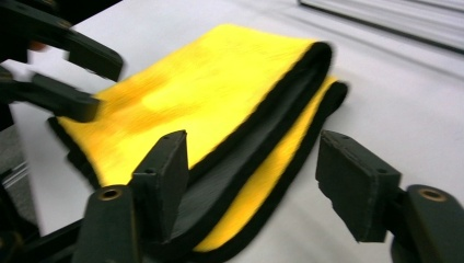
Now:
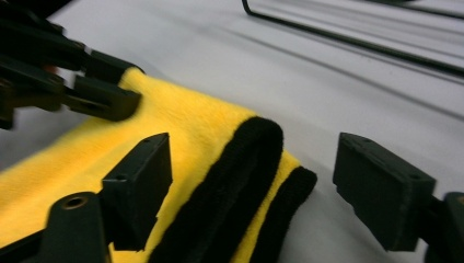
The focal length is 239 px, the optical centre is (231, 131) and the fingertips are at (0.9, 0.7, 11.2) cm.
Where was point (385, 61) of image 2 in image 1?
[397, 38]
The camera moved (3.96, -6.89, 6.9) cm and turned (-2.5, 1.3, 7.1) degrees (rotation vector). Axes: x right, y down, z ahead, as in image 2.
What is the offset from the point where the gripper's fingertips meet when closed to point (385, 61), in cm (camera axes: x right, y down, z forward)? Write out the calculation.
Match in image 1: (397, 38)
Lens distortion: small
With the camera's turn undone = (397, 38) rotated by (2.5, -1.3, -7.1) degrees = (379, 8)
Shift in y = 8 - 61 = -53 px
Pixels from centre = 8 - 131 = -123 px
Depth = (focal length * move down - pixels from centre * move ahead) / shift = (239 * (-6.89) - (-123) * 6.9) / (-53) = (-1646.71 - (-848.7)) / (-53) = -798.01 / (-53) = 15.1 cm
Right of the camera: about 9.9 cm
Down from the camera: about -4.4 cm
Offset = (right, down, depth) - fingertips = (9.9, -4.4, 15.1) - (0.9, 0.7, 11.2) = (9.0, -5.1, 3.9) cm
Between the fingers? no
